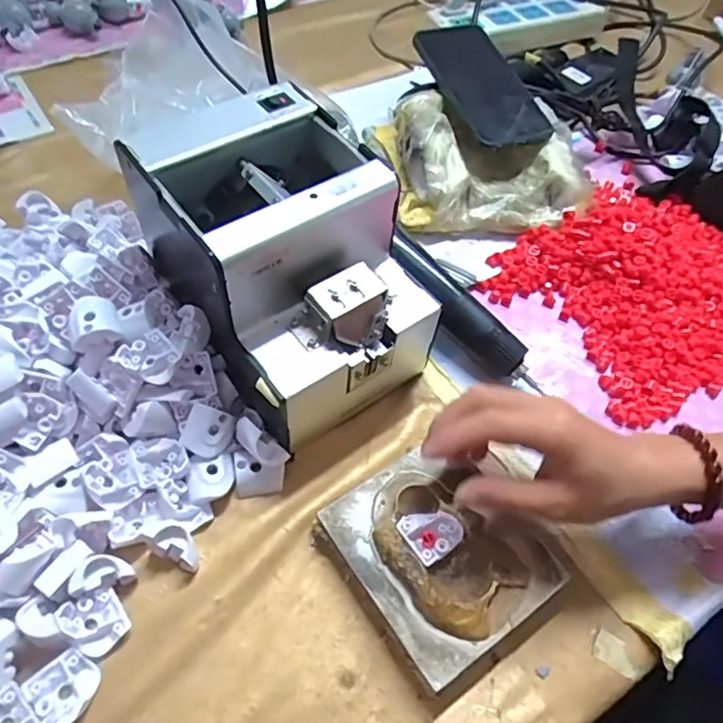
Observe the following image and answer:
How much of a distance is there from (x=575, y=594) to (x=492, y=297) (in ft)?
0.783

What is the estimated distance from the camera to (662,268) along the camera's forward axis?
0.484 metres

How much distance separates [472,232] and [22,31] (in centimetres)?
64.9

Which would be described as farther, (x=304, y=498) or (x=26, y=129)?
(x=26, y=129)

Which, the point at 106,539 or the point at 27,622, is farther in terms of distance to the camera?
the point at 106,539

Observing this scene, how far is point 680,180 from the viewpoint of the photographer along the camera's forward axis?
55.6cm

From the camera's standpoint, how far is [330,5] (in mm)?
861

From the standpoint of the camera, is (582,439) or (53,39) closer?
(582,439)

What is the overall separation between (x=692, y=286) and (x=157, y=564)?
455 mm

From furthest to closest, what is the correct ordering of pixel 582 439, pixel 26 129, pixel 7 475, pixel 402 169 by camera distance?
pixel 26 129
pixel 402 169
pixel 7 475
pixel 582 439

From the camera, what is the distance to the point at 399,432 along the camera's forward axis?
409 millimetres

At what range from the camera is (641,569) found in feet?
1.207

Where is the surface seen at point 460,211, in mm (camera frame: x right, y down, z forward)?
(88, -133, 514)

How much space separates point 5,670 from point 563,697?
30.0 centimetres

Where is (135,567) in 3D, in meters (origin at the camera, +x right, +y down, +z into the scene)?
(-0.136, 0.124, 0.349)

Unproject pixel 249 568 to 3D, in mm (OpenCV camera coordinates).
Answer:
(-67, 124, 349)

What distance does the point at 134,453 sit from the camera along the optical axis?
37.0 centimetres

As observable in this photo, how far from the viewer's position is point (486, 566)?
0.338m

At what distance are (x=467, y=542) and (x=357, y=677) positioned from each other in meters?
0.097

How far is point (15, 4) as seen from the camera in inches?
29.87

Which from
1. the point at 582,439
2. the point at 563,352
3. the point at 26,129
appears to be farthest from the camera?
the point at 26,129

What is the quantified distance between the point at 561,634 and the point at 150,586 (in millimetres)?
244

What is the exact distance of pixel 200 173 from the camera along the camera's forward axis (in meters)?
0.386
